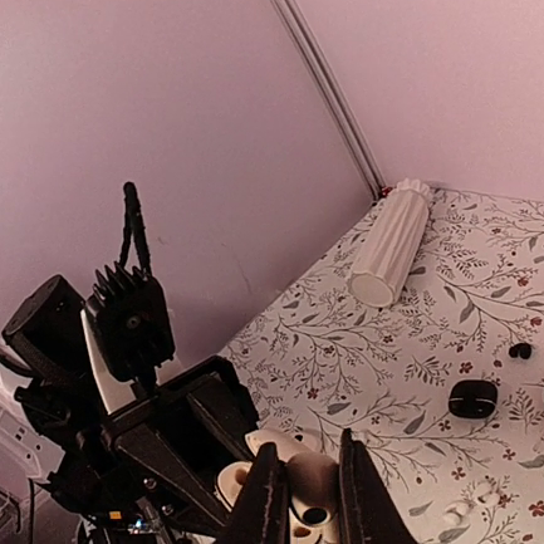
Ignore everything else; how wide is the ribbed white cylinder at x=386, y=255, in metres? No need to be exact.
0.08
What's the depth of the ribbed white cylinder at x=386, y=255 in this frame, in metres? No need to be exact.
0.61
